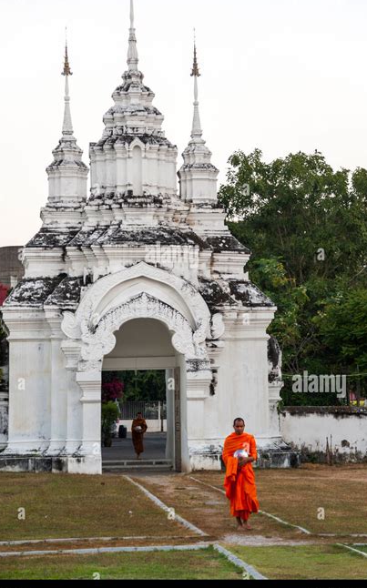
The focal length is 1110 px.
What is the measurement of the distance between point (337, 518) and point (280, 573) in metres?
5.12

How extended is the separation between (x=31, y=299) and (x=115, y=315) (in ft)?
9.82

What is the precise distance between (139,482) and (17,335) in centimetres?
555

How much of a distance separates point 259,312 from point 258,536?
42.0ft

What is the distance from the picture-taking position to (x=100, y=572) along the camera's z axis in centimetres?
1153

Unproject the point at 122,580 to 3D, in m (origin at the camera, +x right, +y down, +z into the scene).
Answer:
(-0.58, 2.72, 10.61)

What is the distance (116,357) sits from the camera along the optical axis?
28354 mm

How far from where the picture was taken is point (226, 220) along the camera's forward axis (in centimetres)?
4976

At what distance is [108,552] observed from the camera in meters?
13.1

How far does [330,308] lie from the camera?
42.7 metres

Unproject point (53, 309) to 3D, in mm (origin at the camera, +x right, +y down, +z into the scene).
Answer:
(-3019, 348, 25775)

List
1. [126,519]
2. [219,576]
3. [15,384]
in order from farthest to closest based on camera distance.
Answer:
1. [15,384]
2. [126,519]
3. [219,576]

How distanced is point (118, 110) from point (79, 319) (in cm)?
647

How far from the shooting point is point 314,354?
46.9m

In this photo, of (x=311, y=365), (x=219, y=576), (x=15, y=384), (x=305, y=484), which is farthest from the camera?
(x=311, y=365)

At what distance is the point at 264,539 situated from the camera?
1436cm

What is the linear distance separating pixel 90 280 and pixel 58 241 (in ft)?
7.55

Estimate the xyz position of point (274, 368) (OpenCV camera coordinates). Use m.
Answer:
(2.29, 1.87, 28.05)

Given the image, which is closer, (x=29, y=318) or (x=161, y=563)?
(x=161, y=563)

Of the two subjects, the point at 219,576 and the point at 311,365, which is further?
the point at 311,365

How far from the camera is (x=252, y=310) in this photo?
27074mm

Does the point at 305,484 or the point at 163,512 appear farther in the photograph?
the point at 305,484

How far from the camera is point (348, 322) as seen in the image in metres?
40.9
